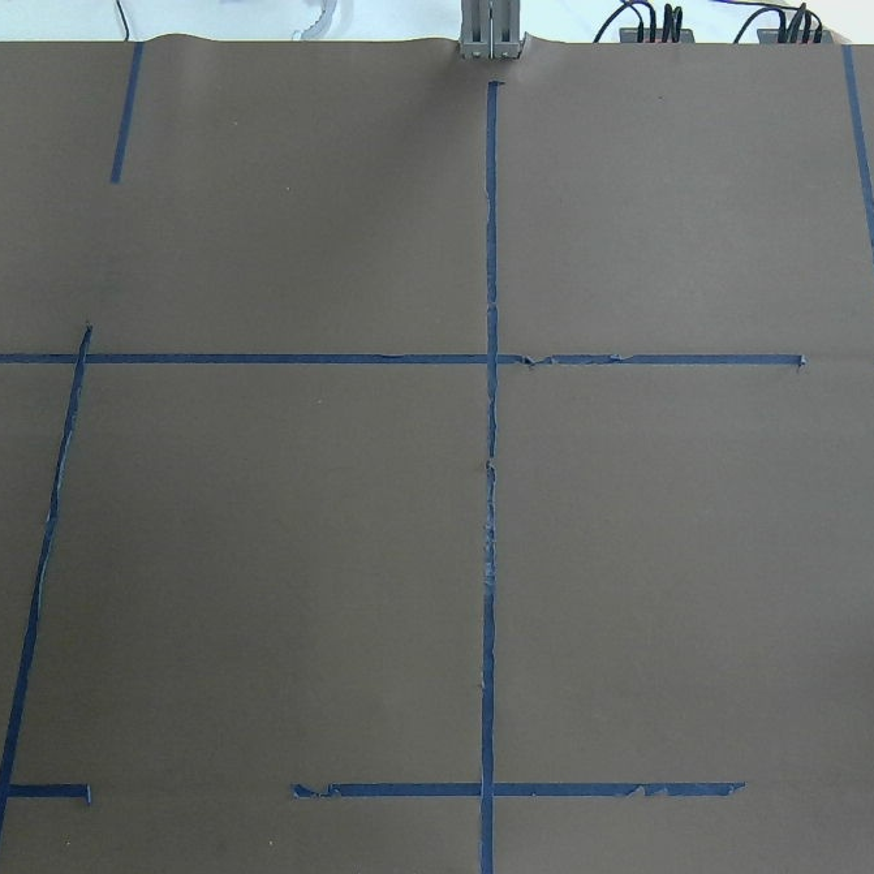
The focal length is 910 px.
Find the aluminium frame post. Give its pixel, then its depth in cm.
(489, 29), 99.0 cm
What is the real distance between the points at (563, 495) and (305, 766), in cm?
32.7
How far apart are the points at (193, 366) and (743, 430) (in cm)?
53.7
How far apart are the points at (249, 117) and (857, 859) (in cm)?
93.7
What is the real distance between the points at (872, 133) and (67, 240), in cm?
86.4
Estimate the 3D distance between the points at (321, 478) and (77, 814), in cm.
34.3
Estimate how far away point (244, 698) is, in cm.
78.2
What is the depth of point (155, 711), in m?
0.77
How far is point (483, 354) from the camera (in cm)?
89.7
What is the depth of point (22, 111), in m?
1.00
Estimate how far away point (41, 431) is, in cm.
86.2
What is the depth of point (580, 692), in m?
0.79
